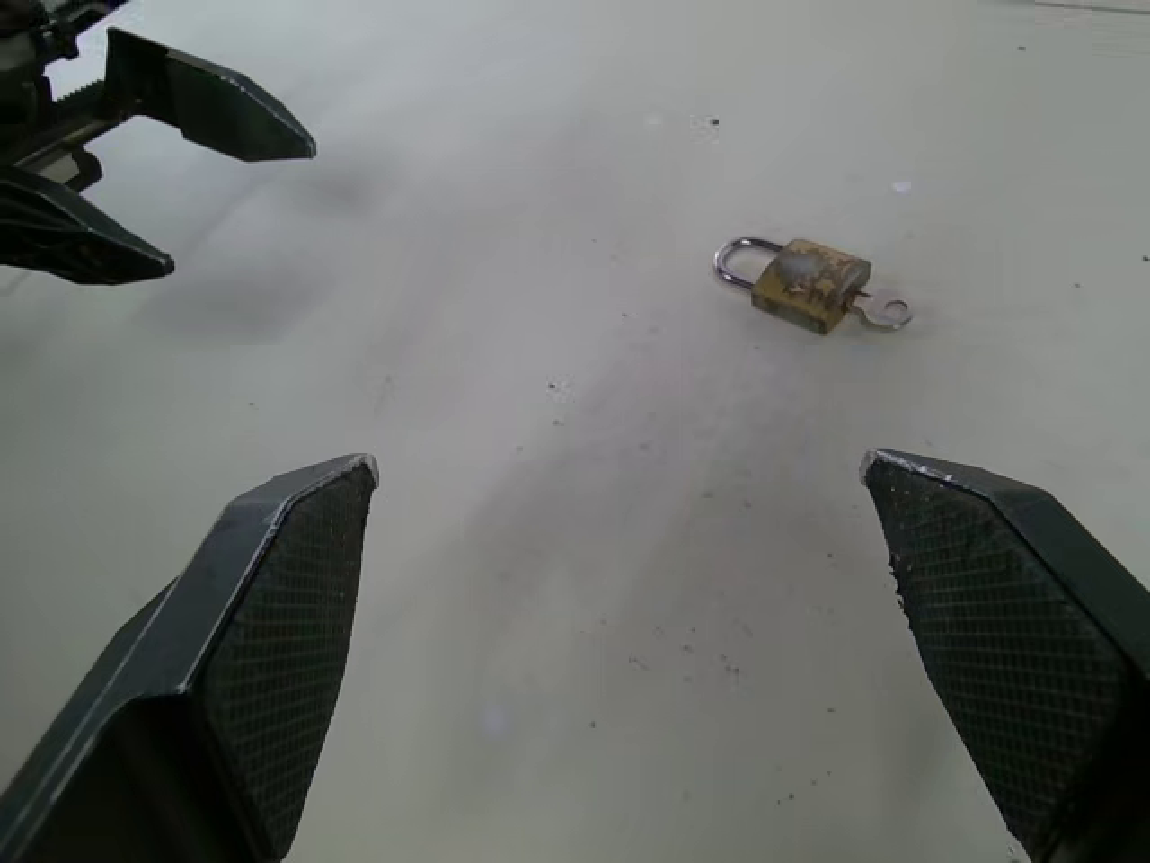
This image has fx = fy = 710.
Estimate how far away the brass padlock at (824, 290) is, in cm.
20.8
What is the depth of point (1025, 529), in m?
0.07
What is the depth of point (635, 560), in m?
0.17
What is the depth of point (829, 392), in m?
0.18
